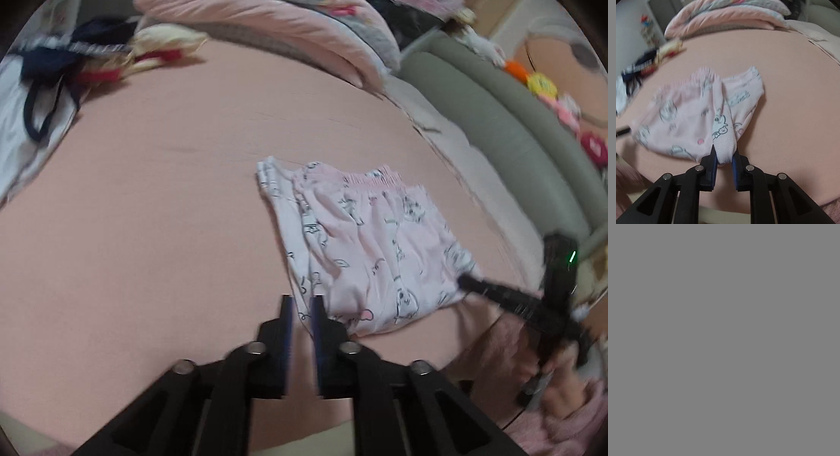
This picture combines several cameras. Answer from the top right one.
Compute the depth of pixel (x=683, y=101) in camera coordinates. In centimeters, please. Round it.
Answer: 20 cm
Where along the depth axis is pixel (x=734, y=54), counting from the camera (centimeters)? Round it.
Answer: 33 cm
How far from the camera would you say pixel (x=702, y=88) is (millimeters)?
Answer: 196 mm
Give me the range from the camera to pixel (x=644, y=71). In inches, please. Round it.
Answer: 15 in
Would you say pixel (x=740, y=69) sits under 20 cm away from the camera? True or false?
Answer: false
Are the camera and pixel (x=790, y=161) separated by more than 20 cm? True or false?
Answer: false
